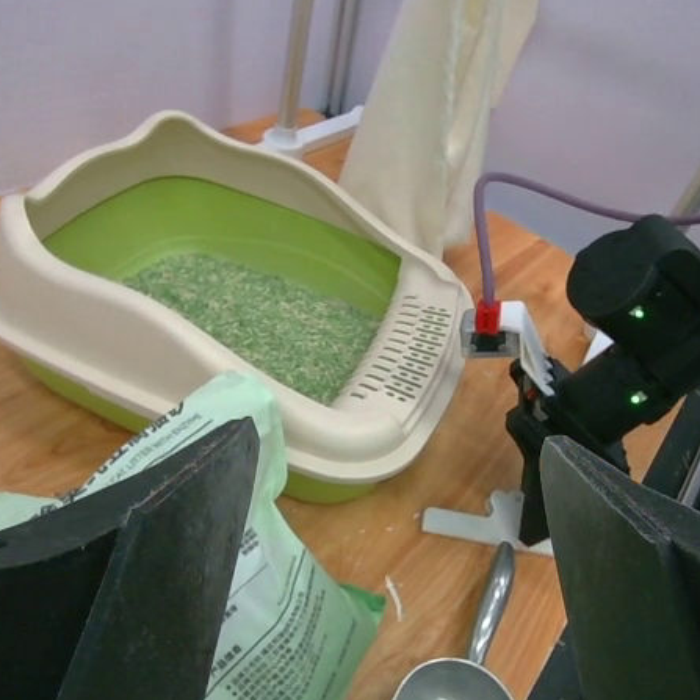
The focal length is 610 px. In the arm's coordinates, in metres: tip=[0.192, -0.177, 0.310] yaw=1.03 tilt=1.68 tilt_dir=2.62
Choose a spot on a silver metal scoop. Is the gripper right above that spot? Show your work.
Silver metal scoop: at (450, 696)
Spot straight below the gripper: below the picture
Offset right in the picture: about 0.090 m
Offset up in the picture: about 0.040 m
Picture right, in the arm's axes = (cos(yaw), sin(yaw)) = (cos(1.03), sin(1.03)) = (0.515, 0.857)
Picture up, in the arm's axes = (-sin(yaw), cos(yaw)) = (-0.857, 0.515)
Move = offset right * picture right + offset up * picture up = 0.090 * (0.515, 0.857) + 0.040 * (-0.857, 0.515) = (0.012, 0.098) m
New position = tip + move = (0.192, -0.177) + (0.012, 0.098) = (0.204, -0.079) m
Length of the move = sqrt(0.012^2 + 0.098^2) = 0.099 m
Lined up (within 0.02 m)? 0.099 >= 0.02, so no
